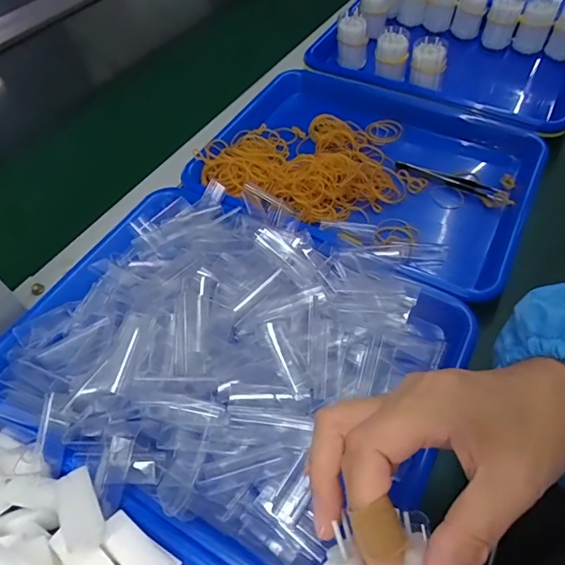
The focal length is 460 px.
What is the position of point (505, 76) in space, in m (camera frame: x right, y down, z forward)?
(0.330, -0.305, 0.660)

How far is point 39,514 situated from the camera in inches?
11.89

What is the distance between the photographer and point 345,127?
507 millimetres

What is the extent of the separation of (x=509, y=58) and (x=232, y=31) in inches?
35.69

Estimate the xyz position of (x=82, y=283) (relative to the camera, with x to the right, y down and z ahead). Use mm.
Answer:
(-161, 0, 374)

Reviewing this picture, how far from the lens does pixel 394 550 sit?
0.173m

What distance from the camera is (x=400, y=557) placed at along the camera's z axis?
17.3 cm

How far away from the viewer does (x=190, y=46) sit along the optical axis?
4.665 feet

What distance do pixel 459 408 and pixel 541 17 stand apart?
0.617 m

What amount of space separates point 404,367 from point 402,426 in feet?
0.508

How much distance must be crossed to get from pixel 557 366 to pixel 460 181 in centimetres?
28.9

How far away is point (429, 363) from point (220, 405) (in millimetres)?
156

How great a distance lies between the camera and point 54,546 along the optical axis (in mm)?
266

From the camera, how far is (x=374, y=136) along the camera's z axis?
527mm

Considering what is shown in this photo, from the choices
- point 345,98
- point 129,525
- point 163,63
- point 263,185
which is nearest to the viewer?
point 129,525

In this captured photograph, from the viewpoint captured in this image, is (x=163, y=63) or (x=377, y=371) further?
(x=163, y=63)

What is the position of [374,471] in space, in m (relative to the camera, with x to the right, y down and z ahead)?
(0.037, 0.075, 0.182)

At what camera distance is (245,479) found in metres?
0.301

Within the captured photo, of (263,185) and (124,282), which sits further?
(263,185)

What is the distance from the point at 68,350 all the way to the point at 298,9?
105.4 centimetres

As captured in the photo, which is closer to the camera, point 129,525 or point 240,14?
point 129,525

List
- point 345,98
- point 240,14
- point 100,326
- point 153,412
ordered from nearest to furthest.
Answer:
point 153,412 → point 100,326 → point 345,98 → point 240,14

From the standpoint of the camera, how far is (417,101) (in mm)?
530
